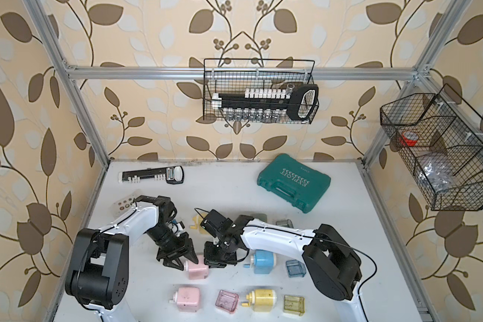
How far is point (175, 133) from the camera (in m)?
1.15
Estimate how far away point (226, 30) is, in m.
0.84
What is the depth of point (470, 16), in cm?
75.7
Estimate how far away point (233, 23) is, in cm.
82.8
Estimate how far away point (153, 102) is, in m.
1.04
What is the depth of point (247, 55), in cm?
90.1
